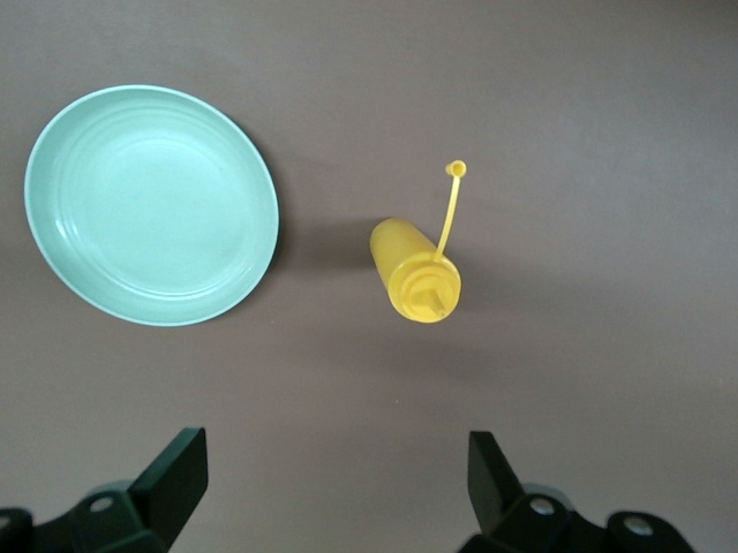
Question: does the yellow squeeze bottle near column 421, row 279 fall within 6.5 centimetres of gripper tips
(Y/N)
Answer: N.

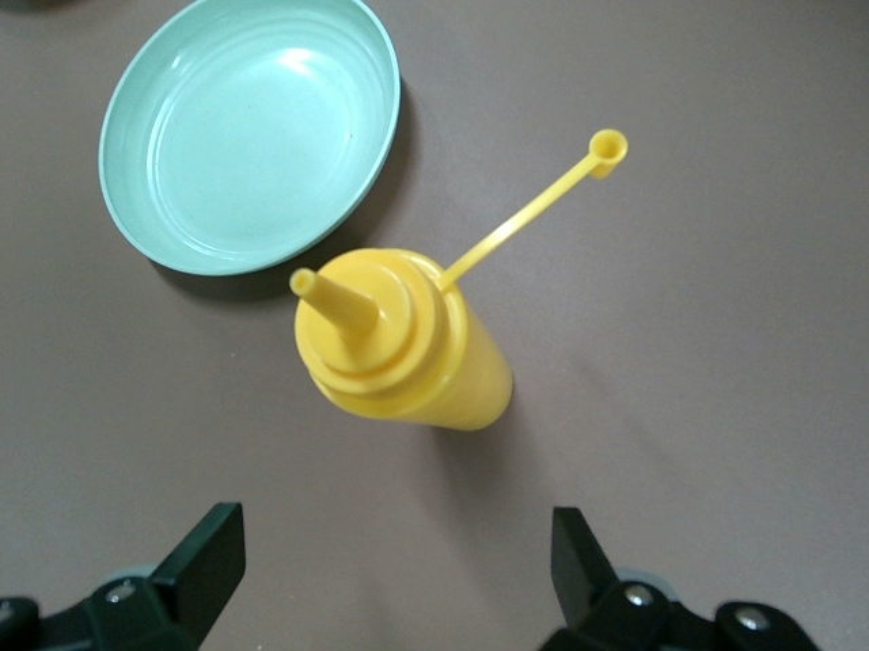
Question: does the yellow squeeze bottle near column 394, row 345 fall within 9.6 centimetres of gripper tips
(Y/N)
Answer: Y.

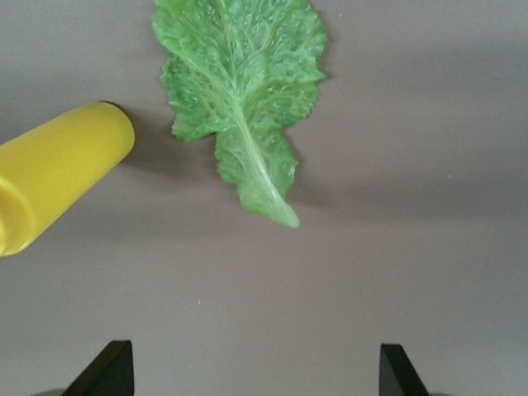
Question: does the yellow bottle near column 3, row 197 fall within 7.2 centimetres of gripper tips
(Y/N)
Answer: N.

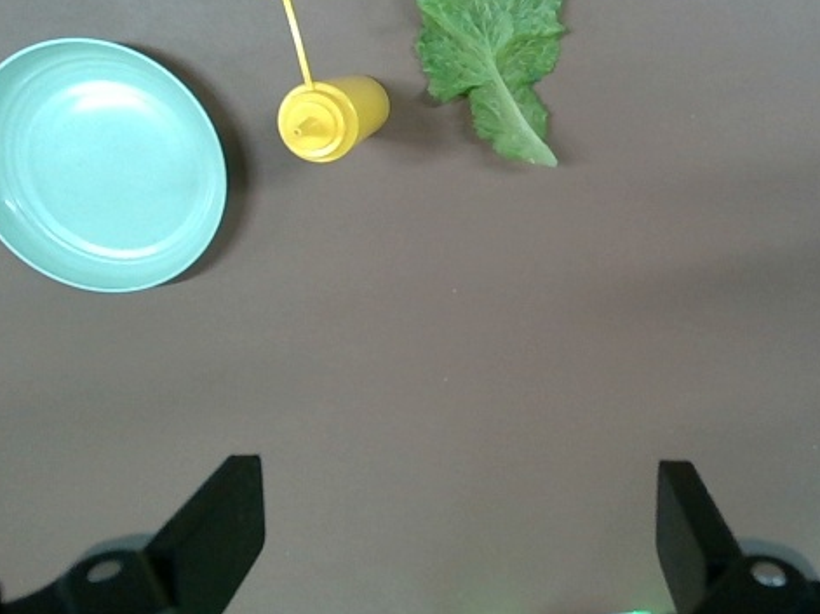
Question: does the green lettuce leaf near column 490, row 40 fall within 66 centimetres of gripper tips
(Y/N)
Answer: Y.

